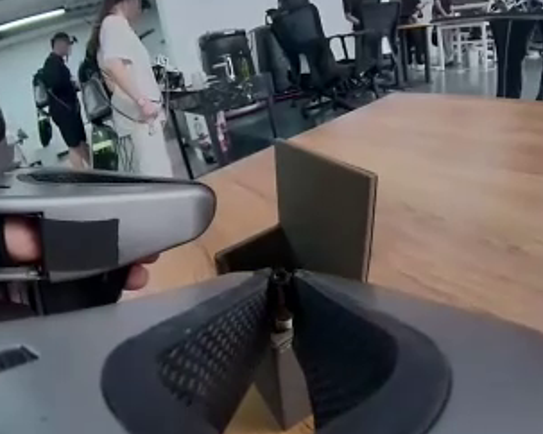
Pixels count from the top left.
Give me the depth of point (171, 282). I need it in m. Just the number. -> 0.314
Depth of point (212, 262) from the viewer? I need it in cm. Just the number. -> 33.1
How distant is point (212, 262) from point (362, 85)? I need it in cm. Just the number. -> 272.2
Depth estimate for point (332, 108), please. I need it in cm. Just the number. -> 216.2
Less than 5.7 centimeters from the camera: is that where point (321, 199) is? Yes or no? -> no
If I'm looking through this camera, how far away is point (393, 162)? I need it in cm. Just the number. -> 43.2
